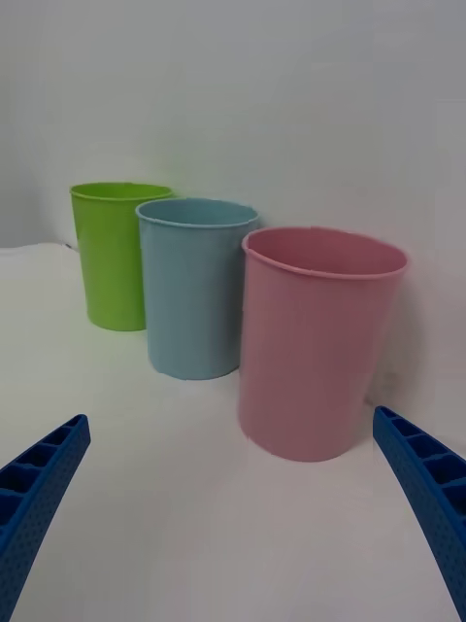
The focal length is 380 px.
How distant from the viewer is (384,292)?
325 millimetres

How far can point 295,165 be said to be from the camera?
48.8 cm

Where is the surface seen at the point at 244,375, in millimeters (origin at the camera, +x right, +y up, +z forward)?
(17, -69, 429)

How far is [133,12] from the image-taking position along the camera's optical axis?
0.591 metres

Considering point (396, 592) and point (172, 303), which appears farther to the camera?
point (172, 303)

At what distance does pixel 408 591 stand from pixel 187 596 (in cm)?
17.4

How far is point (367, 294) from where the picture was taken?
0.320 meters

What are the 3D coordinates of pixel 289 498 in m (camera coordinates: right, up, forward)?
(0.059, -0.179, 0.369)

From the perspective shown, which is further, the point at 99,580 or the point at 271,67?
the point at 271,67

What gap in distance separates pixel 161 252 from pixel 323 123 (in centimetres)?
24.4

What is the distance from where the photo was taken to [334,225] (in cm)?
47.6

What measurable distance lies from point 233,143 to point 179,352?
30.6cm

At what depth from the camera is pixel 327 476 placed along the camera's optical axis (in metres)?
0.394

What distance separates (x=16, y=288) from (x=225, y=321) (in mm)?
505

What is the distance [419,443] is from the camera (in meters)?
0.121

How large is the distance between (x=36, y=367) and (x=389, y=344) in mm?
474

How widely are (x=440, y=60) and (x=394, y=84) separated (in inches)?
1.68

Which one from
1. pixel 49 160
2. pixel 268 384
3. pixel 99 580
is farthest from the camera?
pixel 49 160

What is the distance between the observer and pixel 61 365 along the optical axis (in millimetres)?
542

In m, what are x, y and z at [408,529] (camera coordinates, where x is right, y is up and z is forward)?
(0.164, -0.197, 0.345)

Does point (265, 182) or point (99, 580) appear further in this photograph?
point (265, 182)

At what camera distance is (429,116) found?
0.373 metres

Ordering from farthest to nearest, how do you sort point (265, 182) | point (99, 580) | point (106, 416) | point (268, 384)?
point (265, 182) → point (106, 416) → point (268, 384) → point (99, 580)
